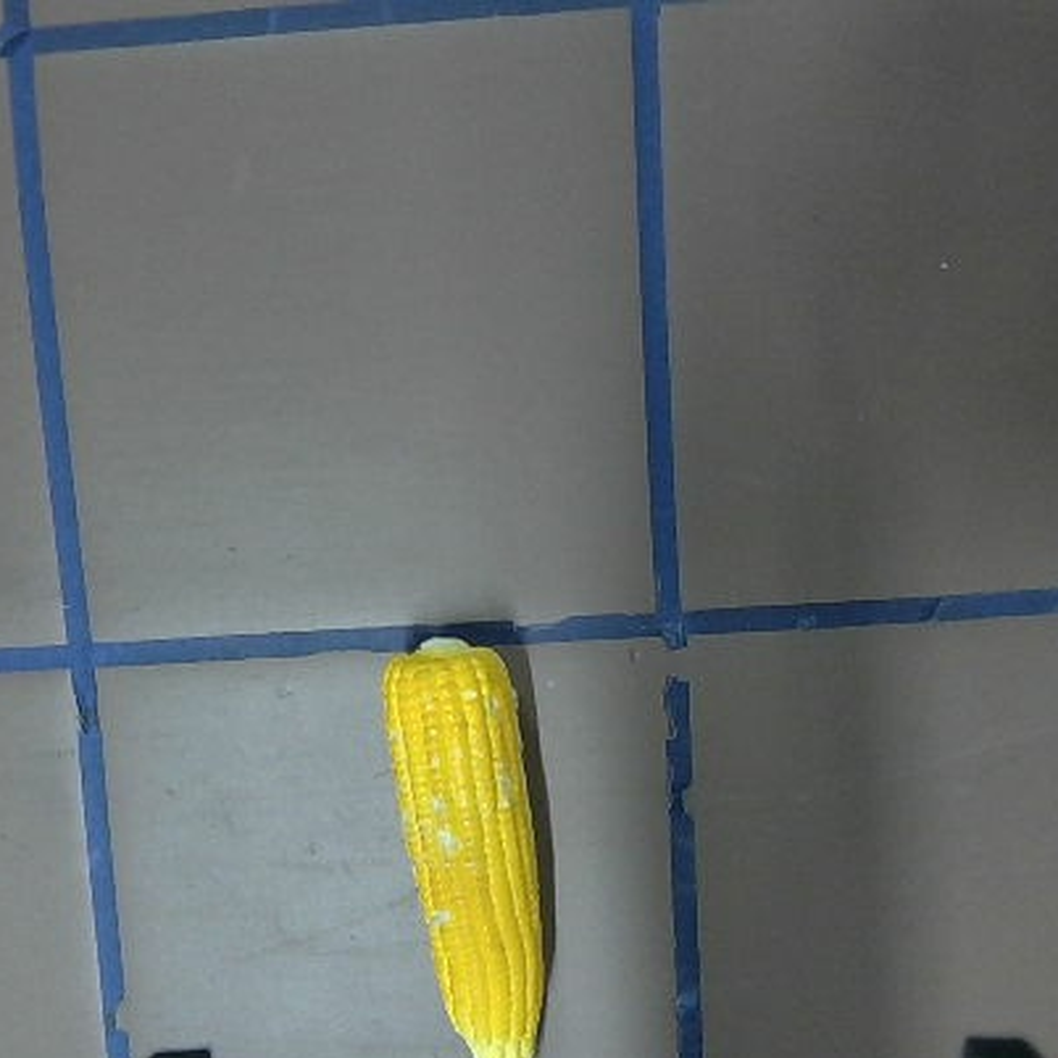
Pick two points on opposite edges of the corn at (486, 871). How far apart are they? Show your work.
True span: about 4.7 cm
Edges: (416, 882), (539, 863)
Span in pixels = sqrt((539 - 416)^2 + (882 - 863)^2) = 124 px
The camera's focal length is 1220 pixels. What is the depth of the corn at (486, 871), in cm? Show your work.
Distance from the camera = focal length * true span / span in pixels = 1220 * 4.7 / 124 = 46.2 cm
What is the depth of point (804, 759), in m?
0.493
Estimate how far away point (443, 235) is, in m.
0.472
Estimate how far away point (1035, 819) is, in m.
0.491
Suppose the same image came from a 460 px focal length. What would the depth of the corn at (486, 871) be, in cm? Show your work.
Distance from the camera = focal length * true span / span in pixels = 460 * 4.7 / 124 = 17.4 cm
